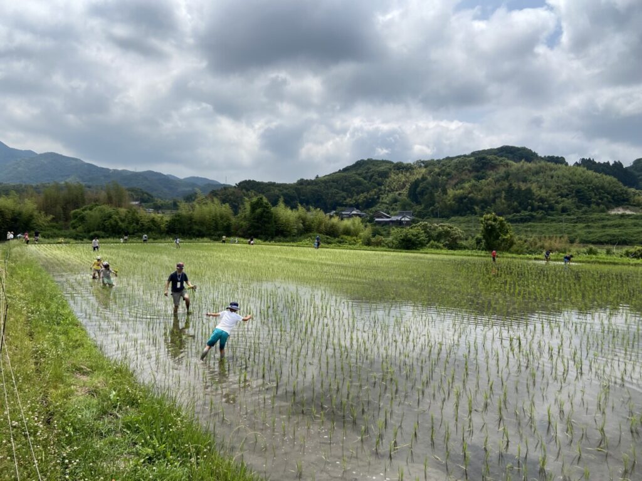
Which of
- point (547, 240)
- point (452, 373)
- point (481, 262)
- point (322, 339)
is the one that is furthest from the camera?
point (547, 240)

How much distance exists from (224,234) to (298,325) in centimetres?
5029

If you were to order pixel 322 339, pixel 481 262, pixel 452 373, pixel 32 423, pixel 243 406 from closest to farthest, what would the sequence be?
1. pixel 32 423
2. pixel 243 406
3. pixel 452 373
4. pixel 322 339
5. pixel 481 262

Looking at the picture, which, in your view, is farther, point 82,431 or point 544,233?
point 544,233

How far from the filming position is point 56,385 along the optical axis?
17.0 feet

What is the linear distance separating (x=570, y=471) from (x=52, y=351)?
7.41 metres

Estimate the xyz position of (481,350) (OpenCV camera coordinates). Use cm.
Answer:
(334, 230, 804)

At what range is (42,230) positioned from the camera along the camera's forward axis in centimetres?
4947

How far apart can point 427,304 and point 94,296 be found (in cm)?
1098

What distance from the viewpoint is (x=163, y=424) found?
450 centimetres

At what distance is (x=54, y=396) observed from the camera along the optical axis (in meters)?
4.82

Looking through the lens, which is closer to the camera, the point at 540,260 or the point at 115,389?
the point at 115,389

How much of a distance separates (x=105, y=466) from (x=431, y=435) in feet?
11.7

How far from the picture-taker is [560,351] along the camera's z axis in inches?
317

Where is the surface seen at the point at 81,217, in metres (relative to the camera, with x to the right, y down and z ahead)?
(-33.77, -3.31, 54.25)

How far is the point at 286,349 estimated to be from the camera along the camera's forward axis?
781 centimetres

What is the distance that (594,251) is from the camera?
131ft

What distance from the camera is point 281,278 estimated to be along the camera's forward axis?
1802 centimetres

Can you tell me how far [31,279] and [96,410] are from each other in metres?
12.0

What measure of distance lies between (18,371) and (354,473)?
15.5 feet

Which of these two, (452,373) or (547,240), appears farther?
(547,240)

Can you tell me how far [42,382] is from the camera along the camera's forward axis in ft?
16.9

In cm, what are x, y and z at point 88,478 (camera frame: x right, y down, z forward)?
(-205, 210, 340)
